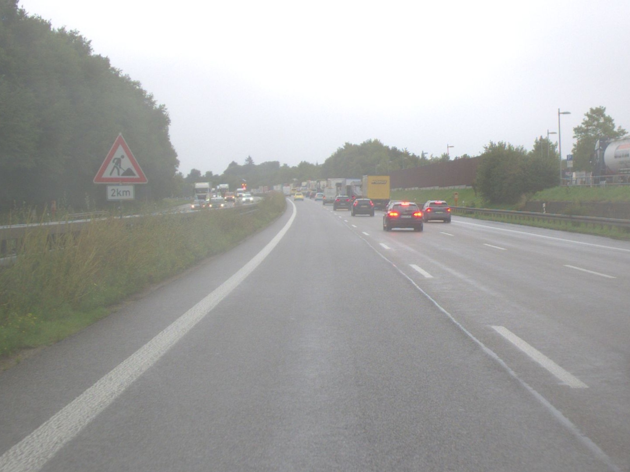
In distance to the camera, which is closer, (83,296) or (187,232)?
(83,296)

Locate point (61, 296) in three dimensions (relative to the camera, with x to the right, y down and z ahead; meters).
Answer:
(-3.22, 0.77, 19.22)

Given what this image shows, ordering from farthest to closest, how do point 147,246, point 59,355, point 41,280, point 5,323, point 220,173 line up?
1. point 220,173
2. point 147,246
3. point 41,280
4. point 5,323
5. point 59,355

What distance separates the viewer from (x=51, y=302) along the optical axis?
18.6 meters

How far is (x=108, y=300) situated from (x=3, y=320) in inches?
200

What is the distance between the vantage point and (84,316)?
62.9 feet

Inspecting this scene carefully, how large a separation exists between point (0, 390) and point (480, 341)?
6.20m

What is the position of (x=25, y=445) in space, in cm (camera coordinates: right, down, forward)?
(-178, 129, 931)

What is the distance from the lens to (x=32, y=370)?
1340 centimetres

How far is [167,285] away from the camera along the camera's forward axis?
88.1ft

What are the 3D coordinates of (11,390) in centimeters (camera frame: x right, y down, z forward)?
(-239, 121, 1186)

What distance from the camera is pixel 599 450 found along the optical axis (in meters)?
9.27

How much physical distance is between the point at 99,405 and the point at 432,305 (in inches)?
436

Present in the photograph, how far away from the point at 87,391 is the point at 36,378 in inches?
46.9

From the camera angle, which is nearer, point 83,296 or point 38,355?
point 38,355

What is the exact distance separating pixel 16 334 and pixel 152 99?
17437mm

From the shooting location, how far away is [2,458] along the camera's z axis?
9027mm

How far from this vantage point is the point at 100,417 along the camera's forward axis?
34.6 feet

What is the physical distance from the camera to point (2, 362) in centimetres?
1392

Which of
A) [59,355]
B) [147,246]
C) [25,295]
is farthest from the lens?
[147,246]

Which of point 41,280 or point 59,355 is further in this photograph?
point 41,280

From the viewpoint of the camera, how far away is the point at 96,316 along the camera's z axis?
64.5 ft

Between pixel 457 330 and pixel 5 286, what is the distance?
5301mm
